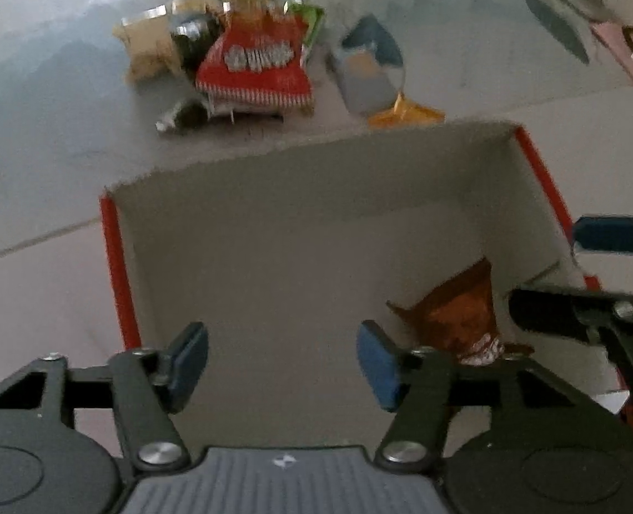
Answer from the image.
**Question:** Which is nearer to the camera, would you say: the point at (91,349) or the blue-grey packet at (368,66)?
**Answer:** The point at (91,349), it seems.

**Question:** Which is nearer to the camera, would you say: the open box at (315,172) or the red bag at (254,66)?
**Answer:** The open box, it seems.

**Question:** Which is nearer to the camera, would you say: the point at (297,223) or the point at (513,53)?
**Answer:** The point at (297,223), it seems.

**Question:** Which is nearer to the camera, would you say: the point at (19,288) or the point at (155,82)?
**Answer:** The point at (19,288), it seems.

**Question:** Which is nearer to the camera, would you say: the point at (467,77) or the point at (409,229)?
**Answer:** The point at (409,229), it seems.

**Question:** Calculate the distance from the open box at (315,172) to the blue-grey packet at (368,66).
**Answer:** About 200 mm, straight-line.

